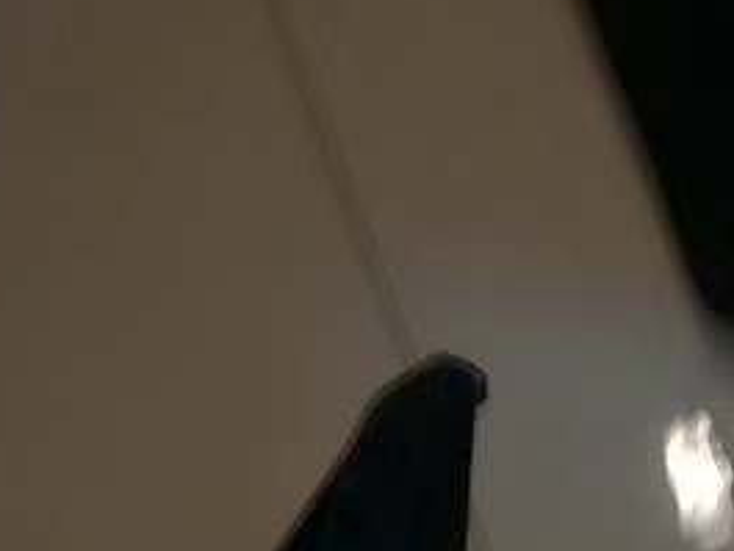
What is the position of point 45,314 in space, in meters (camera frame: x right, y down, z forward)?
(-0.233, 0.027, 0.884)

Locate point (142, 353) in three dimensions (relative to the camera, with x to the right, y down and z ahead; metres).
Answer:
(-0.159, 0.055, 0.861)

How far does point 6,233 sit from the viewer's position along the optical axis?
2.933ft

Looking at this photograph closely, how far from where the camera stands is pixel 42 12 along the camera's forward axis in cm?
88.4

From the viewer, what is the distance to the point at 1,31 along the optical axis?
0.893 metres

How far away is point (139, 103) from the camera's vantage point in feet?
2.835

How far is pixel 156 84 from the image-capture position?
861mm

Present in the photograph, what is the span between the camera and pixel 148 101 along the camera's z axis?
2.829 ft

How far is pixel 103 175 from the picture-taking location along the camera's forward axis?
871mm

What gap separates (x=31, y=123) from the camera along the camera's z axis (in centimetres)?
88.6

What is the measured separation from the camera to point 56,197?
88.2 centimetres
